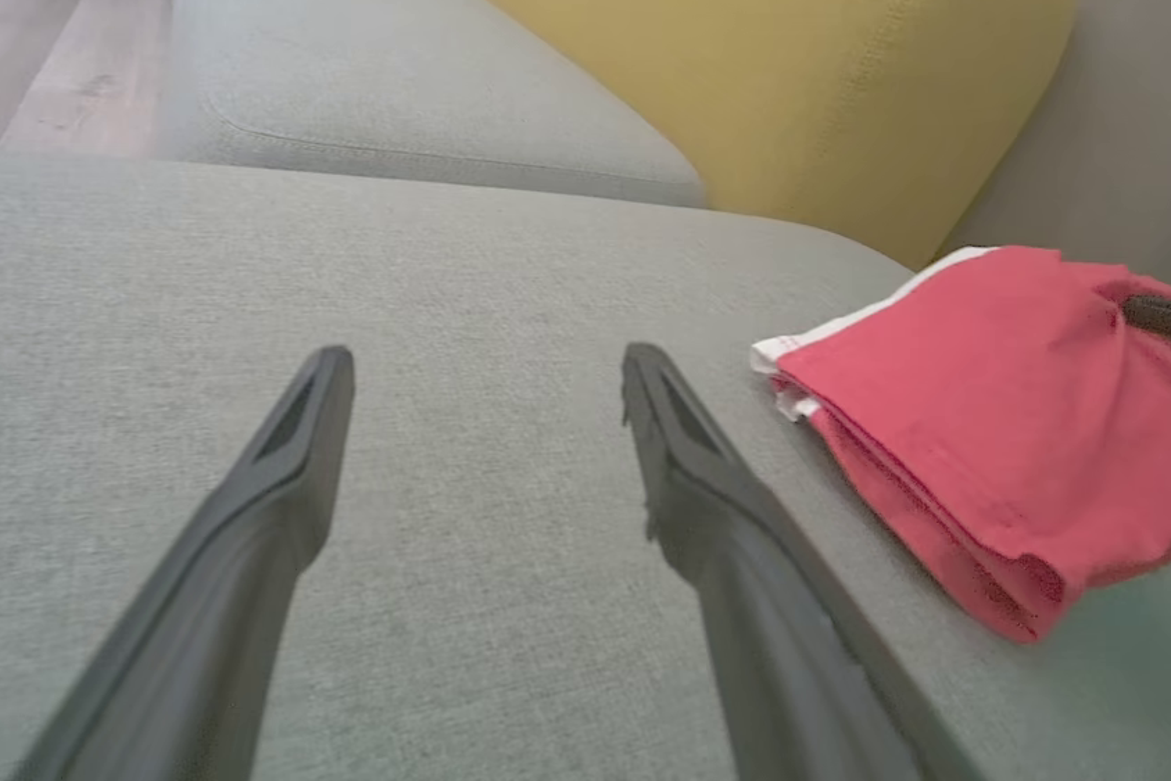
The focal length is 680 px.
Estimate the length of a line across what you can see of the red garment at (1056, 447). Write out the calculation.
Real span ≈ 14.5 cm
Edge pixels: (950, 257), (1128, 576)
Apparent span = sqrt((1128 - 950)^2 + (576 - 257)^2) = 365 px
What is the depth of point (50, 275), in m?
0.26
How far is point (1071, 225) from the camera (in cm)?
73.9
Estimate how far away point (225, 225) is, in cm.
32.6
